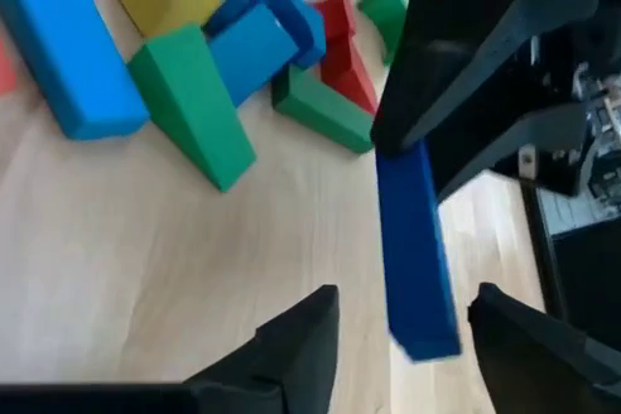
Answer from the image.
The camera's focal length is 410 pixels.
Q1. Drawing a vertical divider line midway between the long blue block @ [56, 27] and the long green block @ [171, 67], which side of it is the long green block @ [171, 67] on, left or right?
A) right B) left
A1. A)

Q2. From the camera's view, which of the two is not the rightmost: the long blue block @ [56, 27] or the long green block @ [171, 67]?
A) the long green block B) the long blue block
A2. B)

